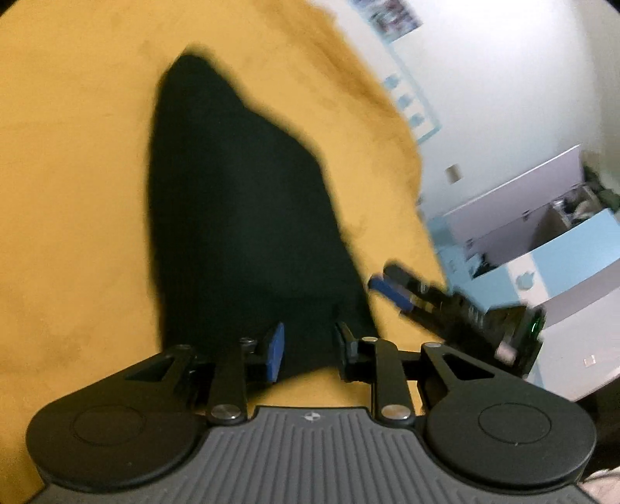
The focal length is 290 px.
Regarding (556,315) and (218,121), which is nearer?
(218,121)

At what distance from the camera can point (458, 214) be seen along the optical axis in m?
1.971

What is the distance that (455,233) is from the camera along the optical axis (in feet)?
6.896

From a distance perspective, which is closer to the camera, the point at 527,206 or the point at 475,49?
the point at 475,49

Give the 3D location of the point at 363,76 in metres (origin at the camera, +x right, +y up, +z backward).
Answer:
(0.294, 1.036, -1.391)

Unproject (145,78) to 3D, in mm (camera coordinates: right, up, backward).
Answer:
(-178, 195, -228)

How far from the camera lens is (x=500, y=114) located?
5.586ft

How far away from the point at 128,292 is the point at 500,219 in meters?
2.445

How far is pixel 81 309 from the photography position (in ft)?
0.357

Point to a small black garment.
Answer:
[240, 217]

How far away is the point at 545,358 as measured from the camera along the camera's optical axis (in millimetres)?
1643

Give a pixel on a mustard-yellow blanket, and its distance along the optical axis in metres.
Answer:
[70,194], 0.125 metres

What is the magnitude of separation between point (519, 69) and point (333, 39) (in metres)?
1.484

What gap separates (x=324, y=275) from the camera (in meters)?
0.294

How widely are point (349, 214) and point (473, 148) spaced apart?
6.675 feet

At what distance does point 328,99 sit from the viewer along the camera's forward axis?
101.4 cm

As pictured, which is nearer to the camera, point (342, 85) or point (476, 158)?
point (342, 85)

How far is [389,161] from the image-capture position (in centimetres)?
146.8

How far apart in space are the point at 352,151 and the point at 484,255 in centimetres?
197.6
